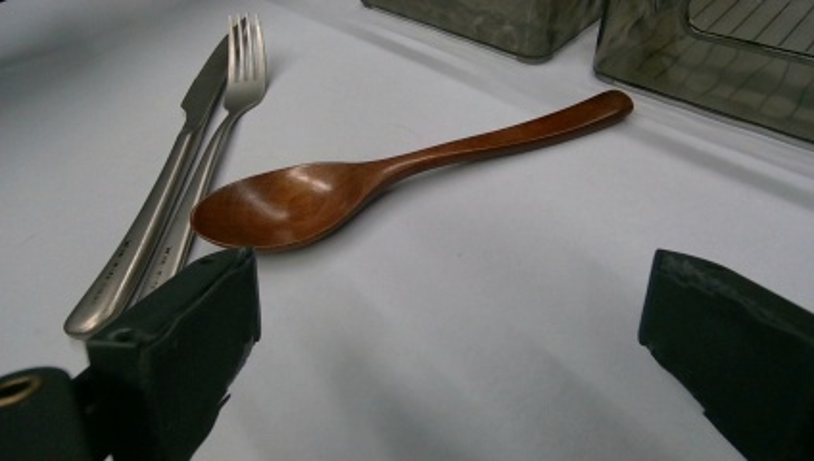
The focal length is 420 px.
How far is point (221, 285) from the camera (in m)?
0.072
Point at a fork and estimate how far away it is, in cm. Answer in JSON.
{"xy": [244, 93], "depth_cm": 23.0}
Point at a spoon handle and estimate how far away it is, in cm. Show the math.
Position in the image: (599, 110)
Edge pixels: (382, 177), (632, 101)
Size in pixels = sqrt((632 - 382)**2 + (177 - 101)**2) = 261 px
Physical size ~ 10.8 cm
Distance = focal length * physical size / size in pixels = 420 * 10.8 / 261 = 17.4 cm
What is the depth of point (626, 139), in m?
0.166
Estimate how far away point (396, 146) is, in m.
0.186
